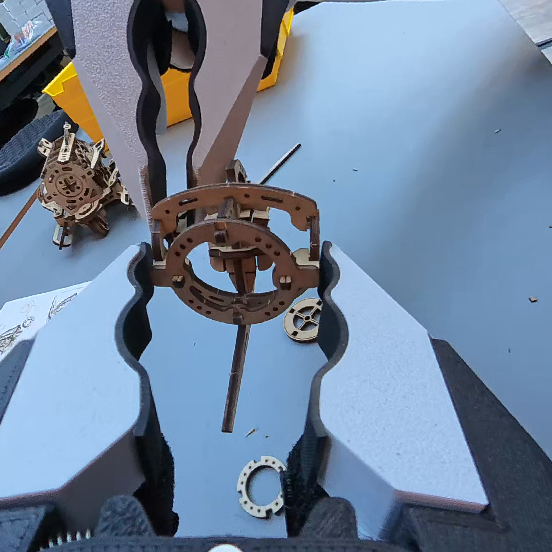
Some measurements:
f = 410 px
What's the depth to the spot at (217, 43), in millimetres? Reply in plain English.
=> I'd estimate 135 mm.
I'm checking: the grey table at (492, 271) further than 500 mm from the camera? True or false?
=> false
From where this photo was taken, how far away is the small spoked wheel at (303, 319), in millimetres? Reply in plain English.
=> 241 mm, roughly.
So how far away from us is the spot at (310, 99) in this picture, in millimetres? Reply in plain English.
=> 423 mm or so.
